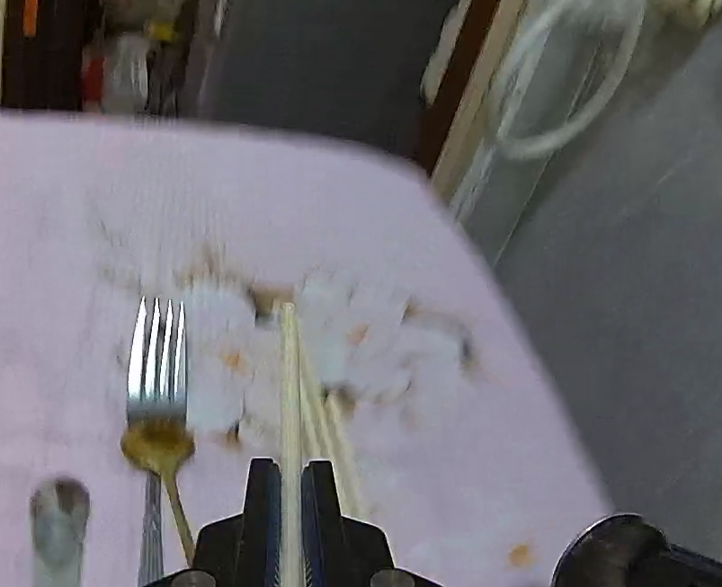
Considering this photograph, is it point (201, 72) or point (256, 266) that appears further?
point (201, 72)

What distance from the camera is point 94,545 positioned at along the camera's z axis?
0.157m

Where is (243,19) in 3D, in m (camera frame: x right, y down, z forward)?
(-0.205, -0.519, 0.930)

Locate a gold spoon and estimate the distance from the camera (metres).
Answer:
(157,447), 0.200 metres

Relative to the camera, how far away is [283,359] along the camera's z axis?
26.0cm

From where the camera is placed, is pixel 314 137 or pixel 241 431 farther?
pixel 314 137

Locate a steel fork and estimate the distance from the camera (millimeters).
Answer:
(157,366), 232 millimeters

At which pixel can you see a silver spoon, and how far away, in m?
[60, 509], 0.163 m

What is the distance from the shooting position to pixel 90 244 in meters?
0.280

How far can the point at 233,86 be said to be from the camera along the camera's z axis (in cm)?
101.3

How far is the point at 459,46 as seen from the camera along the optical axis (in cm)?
81.5

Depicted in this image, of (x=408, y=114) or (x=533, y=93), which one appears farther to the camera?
(x=408, y=114)

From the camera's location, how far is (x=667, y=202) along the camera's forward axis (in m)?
0.597

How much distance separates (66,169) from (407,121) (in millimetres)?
937

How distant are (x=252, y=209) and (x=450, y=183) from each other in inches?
21.91

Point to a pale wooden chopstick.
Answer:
[289,373]

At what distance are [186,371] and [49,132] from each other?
9.37 inches

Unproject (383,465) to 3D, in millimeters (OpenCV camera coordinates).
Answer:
(11, 73, 228)

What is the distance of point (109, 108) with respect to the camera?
1.410 meters

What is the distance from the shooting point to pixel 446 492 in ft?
0.737

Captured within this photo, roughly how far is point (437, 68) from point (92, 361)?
100.3 centimetres
